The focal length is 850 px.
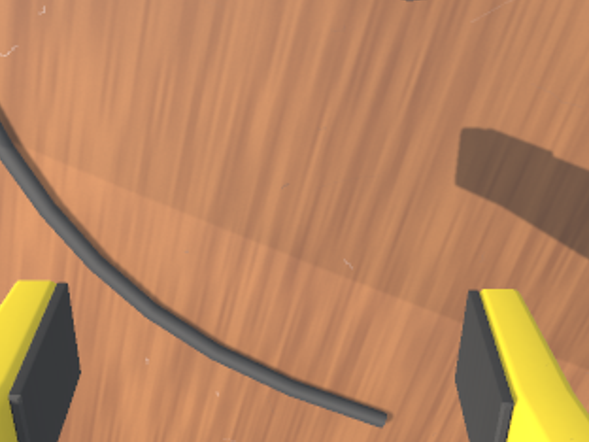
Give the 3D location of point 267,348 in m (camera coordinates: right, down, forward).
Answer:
(-0.009, 0.042, 0.281)

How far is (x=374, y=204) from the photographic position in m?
0.252

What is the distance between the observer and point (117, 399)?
294 millimetres

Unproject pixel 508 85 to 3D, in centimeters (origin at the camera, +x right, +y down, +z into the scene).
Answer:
(5.8, -3.7, 23.1)

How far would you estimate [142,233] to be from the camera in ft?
0.846

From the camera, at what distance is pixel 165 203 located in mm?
252

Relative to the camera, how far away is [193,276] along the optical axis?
0.266 meters

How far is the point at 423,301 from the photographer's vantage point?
0.270 metres

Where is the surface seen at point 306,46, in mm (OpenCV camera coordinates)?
(3, -46, 226)

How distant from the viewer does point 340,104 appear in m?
0.235

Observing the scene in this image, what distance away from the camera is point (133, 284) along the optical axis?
0.265 m

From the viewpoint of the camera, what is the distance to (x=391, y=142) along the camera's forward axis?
0.241m
